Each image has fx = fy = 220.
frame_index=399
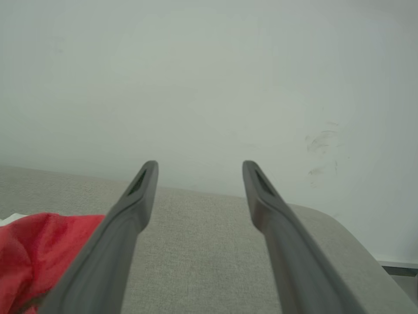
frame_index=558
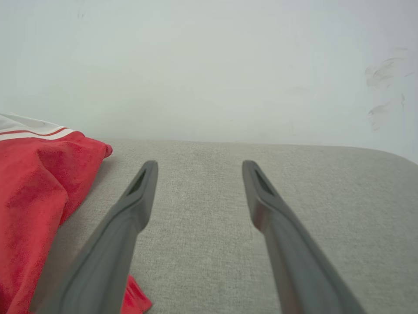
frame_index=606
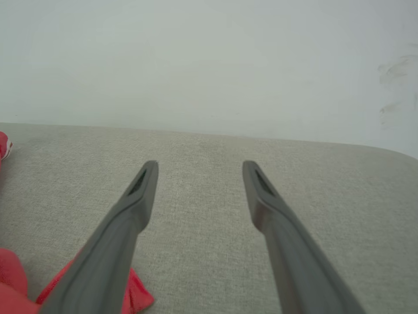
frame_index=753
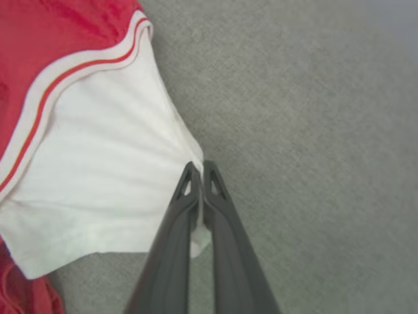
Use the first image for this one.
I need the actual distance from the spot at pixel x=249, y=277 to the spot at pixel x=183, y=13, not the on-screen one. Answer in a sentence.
distance from the spot at pixel x=249, y=277 to the spot at pixel x=183, y=13 is roughly 0.564 metres
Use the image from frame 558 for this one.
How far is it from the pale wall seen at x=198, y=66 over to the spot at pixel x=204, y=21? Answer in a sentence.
The real-world distance between the pale wall seen at x=198, y=66 and the spot at pixel x=204, y=21 is approximately 0.098 metres.
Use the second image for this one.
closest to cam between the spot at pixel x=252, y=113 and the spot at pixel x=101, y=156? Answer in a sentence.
Between the spot at pixel x=101, y=156 and the spot at pixel x=252, y=113, the nearer to the camera turns out to be the spot at pixel x=101, y=156.
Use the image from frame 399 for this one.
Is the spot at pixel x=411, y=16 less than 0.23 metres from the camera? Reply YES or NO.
NO.
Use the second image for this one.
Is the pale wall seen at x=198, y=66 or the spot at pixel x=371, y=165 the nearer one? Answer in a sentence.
From the camera's viewpoint, the closer of the pale wall seen at x=198, y=66 and the spot at pixel x=371, y=165 is the spot at pixel x=371, y=165.
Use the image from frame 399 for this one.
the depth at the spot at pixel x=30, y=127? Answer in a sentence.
The spot at pixel x=30, y=127 is at a depth of 0.595 metres.
